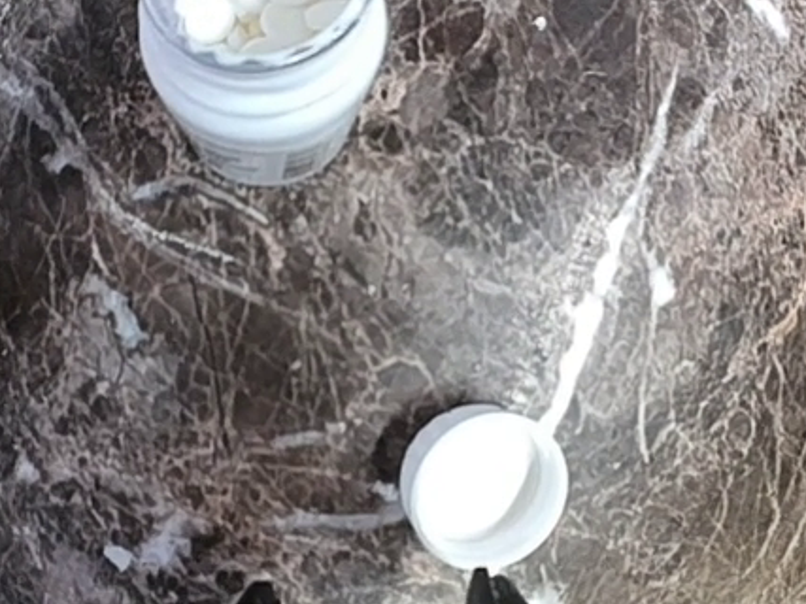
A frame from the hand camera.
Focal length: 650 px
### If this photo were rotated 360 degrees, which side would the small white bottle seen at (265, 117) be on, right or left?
left

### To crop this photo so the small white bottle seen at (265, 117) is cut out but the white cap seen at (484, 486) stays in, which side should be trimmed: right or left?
left

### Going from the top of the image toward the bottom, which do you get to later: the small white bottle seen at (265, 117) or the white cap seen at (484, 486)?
the white cap

